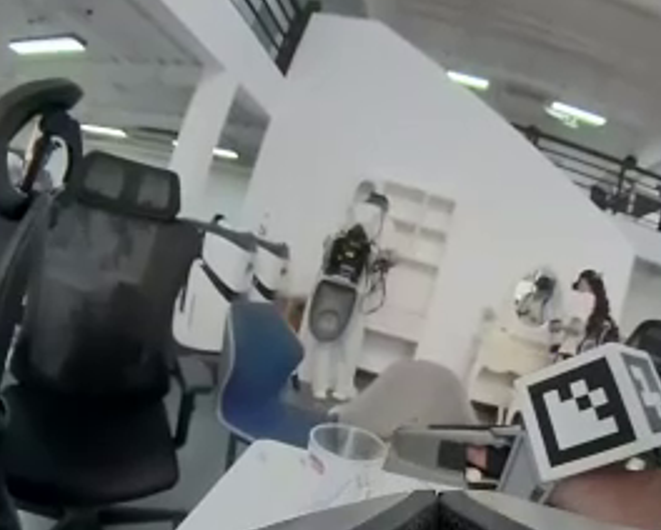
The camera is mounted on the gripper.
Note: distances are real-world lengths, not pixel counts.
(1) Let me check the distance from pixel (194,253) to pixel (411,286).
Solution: 2.38 m
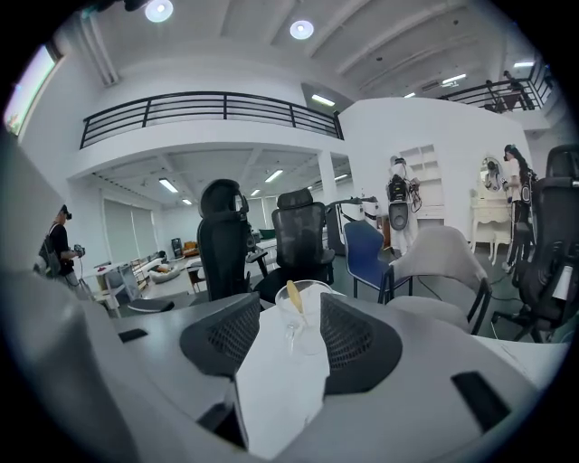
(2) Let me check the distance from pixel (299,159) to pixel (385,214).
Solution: 2.78 m
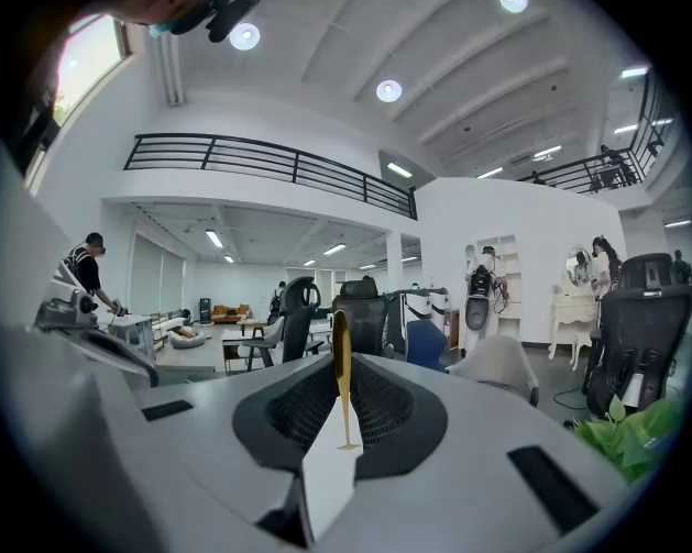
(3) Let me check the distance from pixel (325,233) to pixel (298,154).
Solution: 1.97 m
